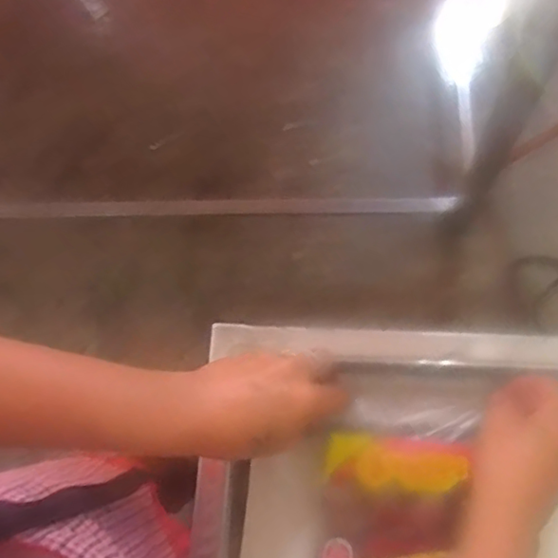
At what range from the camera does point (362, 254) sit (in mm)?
1150

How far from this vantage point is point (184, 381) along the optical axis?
0.380 m

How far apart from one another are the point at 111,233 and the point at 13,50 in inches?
17.13

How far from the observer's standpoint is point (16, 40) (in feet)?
4.293

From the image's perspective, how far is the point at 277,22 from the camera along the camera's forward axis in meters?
1.342

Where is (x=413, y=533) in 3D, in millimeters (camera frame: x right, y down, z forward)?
(95, 176, 402)

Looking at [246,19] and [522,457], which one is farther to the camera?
[246,19]

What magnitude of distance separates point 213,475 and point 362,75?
3.335ft

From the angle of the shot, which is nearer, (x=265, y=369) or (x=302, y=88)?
(x=265, y=369)

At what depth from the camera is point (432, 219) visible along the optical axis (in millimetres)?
1080

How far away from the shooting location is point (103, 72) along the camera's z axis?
52.60 inches

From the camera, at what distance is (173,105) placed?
1.316 metres

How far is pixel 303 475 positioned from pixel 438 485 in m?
0.102

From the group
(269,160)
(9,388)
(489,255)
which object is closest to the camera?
(9,388)

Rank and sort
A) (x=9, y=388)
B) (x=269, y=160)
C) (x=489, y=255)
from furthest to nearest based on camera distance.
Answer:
(x=269, y=160), (x=489, y=255), (x=9, y=388)

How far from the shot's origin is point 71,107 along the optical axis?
131.8 cm

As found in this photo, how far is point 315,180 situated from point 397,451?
893 millimetres

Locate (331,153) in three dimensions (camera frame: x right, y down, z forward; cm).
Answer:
(11.8, -26.9, 124.3)

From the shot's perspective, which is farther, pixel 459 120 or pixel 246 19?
pixel 246 19

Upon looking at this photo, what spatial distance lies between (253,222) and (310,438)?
2.539 ft

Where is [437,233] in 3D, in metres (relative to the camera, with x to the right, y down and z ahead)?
(0.304, -0.086, 1.086)

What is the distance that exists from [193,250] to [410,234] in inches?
17.32

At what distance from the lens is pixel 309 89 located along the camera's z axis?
127.4 cm
